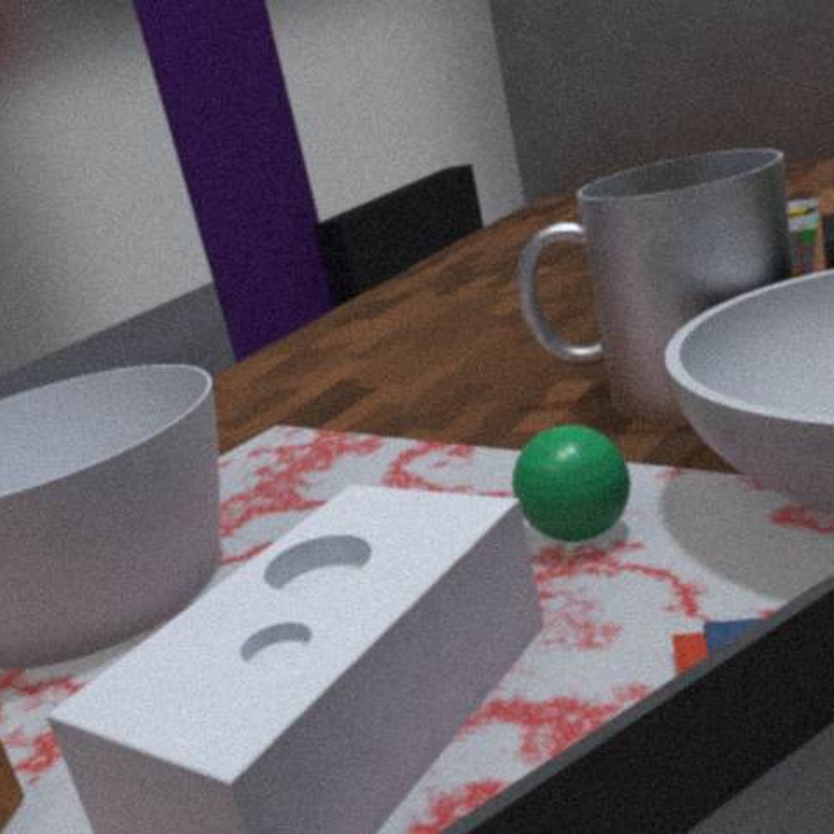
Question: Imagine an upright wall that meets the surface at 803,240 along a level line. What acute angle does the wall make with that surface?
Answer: 1°

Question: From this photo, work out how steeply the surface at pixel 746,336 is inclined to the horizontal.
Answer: 72°

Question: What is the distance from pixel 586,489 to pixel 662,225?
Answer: 0.133 meters

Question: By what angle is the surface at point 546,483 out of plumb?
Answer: 26°

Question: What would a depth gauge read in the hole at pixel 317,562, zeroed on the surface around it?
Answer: 0.011 meters

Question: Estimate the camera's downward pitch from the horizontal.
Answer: 20°

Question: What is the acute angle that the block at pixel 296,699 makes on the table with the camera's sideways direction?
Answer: 57°

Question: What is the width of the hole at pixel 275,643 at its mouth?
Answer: 0.020 meters

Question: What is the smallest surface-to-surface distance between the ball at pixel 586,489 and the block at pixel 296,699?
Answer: 0.038 meters

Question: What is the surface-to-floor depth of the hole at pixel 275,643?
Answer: 0.006 meters

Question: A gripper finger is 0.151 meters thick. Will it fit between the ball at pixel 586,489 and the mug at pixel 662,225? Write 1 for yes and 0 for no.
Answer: 0

